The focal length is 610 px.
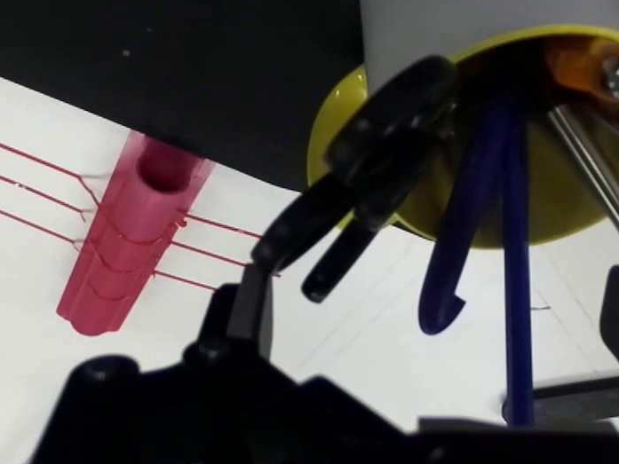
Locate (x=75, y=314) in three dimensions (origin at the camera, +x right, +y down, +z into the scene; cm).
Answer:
(-14.8, 5.2, 38.9)

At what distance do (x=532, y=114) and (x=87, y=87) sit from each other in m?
0.194

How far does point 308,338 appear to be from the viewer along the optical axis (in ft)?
1.411

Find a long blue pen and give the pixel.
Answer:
(518,318)

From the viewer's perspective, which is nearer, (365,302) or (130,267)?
(130,267)

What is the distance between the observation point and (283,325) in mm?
420

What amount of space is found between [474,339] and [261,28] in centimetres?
26.9

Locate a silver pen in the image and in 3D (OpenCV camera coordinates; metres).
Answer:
(610, 187), at (0.083, -0.012, 0.167)

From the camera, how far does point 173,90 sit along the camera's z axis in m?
0.272

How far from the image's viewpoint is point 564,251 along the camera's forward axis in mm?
345

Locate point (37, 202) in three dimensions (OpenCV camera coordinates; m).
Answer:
(-0.151, -0.017, 0.340)

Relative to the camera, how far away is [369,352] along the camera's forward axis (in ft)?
1.442

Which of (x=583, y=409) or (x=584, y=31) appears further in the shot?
(x=583, y=409)

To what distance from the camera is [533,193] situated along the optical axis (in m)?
0.196

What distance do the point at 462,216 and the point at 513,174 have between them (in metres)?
0.019

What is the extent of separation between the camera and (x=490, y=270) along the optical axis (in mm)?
361

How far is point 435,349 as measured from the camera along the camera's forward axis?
432 mm

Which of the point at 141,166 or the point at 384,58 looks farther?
the point at 141,166

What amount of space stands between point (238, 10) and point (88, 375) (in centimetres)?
17.5
